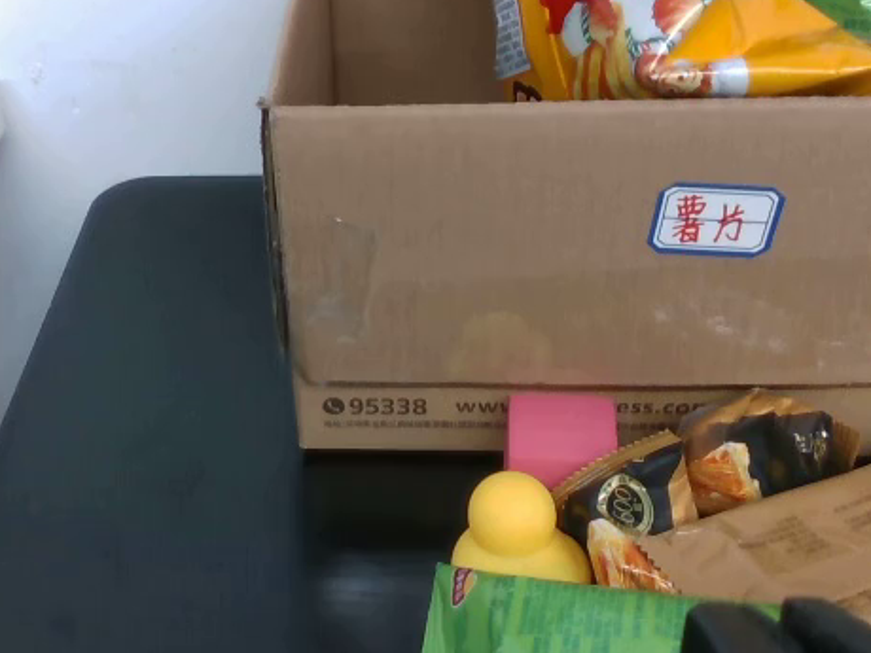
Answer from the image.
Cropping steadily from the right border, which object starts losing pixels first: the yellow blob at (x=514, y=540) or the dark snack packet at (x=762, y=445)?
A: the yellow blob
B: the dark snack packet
B: the dark snack packet
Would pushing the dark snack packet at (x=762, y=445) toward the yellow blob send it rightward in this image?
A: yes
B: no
B: no
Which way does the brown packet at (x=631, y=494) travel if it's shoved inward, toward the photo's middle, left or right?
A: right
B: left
B: left
